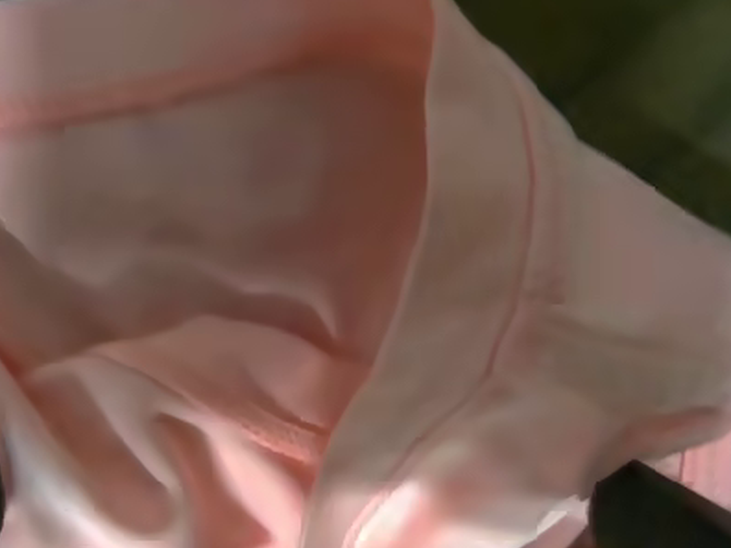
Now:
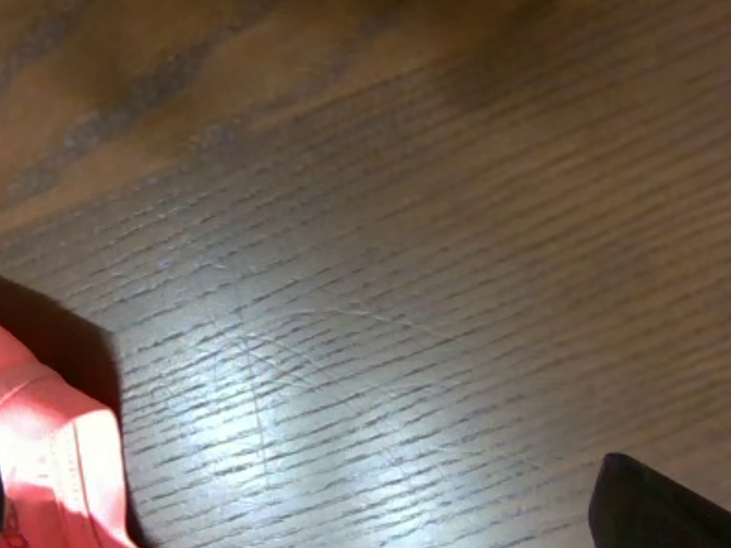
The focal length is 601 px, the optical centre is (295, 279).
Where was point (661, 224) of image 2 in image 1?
out of view
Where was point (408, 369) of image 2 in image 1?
out of view
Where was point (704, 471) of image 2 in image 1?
out of view
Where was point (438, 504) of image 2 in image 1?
out of view
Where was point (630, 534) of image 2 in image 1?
on the gripper
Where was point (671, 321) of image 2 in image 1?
out of view
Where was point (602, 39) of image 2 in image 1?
out of view
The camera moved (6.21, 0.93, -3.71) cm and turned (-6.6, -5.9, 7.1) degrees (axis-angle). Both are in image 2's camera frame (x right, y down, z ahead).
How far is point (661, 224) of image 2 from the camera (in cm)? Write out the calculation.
In image 1: out of view, so can't triangulate
Estimated depth ≈ 15.0 cm
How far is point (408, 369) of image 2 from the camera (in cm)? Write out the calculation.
In image 1: out of view, so can't triangulate
Estimated depth ≈ 16.5 cm
